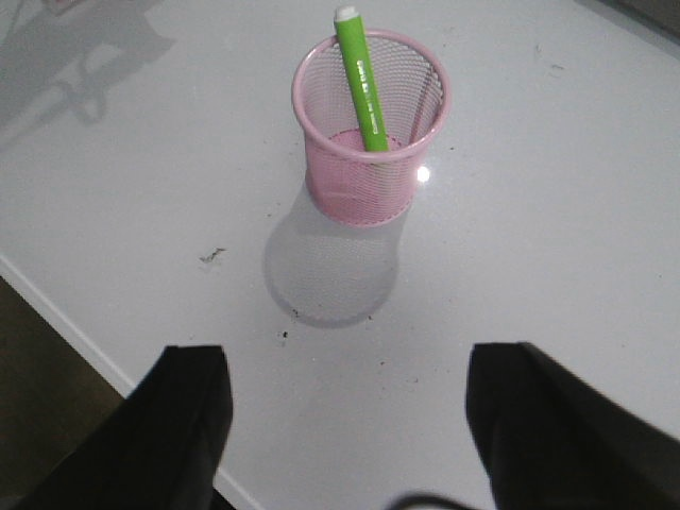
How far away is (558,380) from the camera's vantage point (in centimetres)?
9.4

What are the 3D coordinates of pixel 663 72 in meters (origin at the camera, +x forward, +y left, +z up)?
(0.426, -0.264, 0.137)

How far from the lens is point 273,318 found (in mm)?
344

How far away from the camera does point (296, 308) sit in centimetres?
34.6

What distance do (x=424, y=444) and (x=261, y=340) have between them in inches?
4.66

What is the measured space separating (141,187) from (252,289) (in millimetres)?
114

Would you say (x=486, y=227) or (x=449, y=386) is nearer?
(x=449, y=386)

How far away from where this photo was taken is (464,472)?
0.309m

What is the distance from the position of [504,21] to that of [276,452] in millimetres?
382

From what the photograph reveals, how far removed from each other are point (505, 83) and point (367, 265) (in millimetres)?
192

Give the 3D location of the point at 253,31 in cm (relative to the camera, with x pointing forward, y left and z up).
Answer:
(43.9, 7.0, 17.6)

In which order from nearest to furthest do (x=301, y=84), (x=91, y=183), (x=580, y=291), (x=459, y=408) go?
1. (x=301, y=84)
2. (x=459, y=408)
3. (x=580, y=291)
4. (x=91, y=183)

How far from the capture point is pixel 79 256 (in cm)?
35.9

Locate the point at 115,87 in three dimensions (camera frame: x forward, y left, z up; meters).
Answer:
(0.415, 0.174, 0.122)

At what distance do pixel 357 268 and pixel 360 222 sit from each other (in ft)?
0.106

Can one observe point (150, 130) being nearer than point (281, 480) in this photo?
No

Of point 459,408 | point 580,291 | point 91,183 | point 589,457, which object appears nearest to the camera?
point 589,457

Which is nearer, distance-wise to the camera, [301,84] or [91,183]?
[301,84]

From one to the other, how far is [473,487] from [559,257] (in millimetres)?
161

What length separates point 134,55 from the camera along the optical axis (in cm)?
42.7

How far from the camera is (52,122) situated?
0.401 metres

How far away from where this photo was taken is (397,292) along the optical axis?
0.351 metres

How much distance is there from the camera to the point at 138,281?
35.3 centimetres
